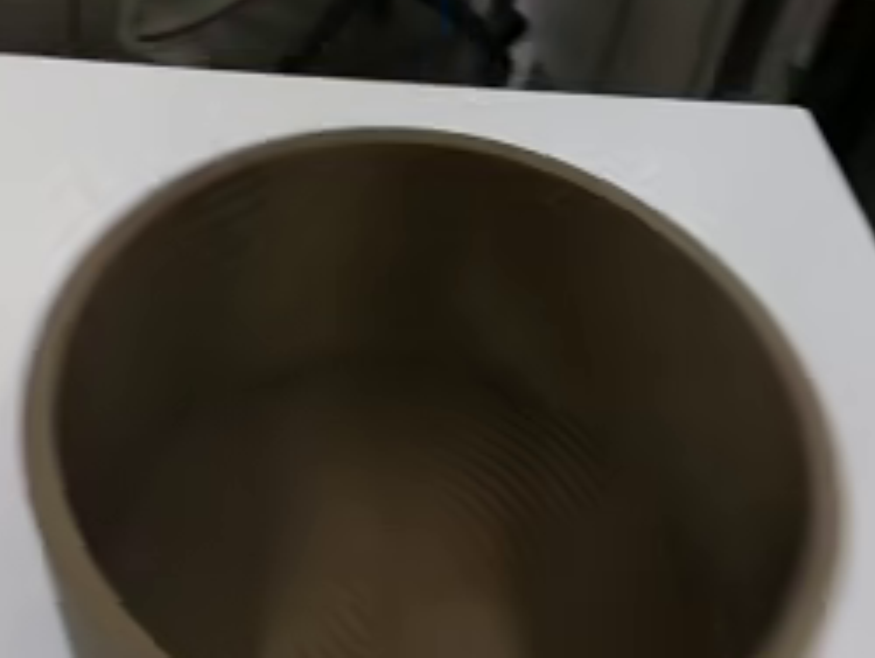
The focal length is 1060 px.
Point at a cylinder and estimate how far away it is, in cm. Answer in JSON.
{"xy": [400, 393], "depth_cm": 34.9}
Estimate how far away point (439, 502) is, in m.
0.35
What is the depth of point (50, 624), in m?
0.40
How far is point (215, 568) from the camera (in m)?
0.32
